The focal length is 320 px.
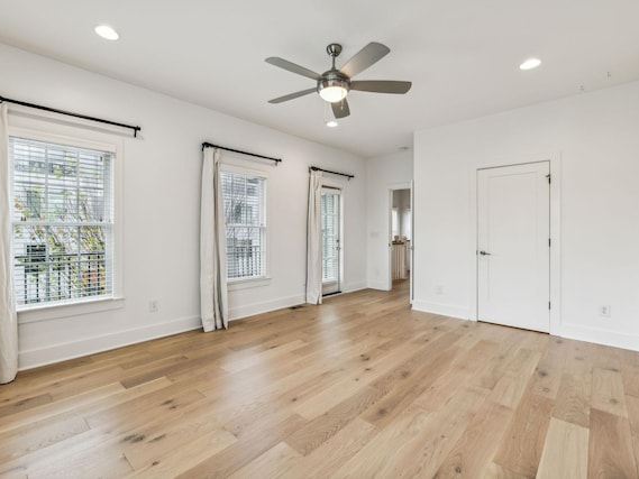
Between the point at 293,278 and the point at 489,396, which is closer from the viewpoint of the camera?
the point at 489,396

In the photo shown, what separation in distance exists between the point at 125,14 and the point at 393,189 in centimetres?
526

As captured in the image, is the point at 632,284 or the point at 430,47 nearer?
the point at 430,47

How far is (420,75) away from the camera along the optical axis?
3.24 meters

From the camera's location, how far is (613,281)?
3.59 m

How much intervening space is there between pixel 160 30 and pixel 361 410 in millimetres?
3218

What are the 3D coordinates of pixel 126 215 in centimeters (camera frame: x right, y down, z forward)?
(-207, -25, 333)

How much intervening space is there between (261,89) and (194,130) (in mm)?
1045

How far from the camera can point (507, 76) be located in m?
3.30

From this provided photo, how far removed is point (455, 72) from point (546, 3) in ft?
3.12

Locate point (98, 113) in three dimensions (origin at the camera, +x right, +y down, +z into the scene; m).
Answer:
(-2.23, -1.26, 3.12)

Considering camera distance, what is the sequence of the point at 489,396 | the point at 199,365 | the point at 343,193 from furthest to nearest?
the point at 343,193, the point at 199,365, the point at 489,396

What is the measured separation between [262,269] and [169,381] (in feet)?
7.88

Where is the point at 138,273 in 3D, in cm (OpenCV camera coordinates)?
(-200, 37, 345)

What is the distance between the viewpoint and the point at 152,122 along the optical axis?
353 centimetres

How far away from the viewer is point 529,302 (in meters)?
4.11

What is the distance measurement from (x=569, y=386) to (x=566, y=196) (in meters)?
2.22

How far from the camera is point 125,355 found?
10.1 ft

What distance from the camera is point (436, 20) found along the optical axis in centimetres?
240

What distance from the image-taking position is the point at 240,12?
229 cm

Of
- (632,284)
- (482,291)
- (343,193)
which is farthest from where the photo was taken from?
(343,193)

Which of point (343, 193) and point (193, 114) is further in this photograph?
point (343, 193)

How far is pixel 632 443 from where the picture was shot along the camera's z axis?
194 cm
